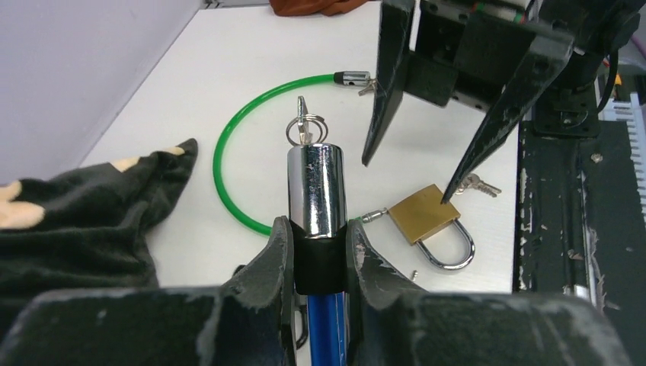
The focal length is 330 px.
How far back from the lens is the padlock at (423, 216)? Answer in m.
It's roughly 0.380 metres from the lens.
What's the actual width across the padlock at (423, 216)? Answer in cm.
roughly 6.0 centimetres
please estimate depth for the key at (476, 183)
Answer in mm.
Depth: 400 millimetres.
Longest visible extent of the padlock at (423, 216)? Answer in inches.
About 3.8 inches, I think.
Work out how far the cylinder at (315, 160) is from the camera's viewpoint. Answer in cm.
Around 13.3 centimetres.
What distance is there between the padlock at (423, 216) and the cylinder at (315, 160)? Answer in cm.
Around 27.6 centimetres, point to point.
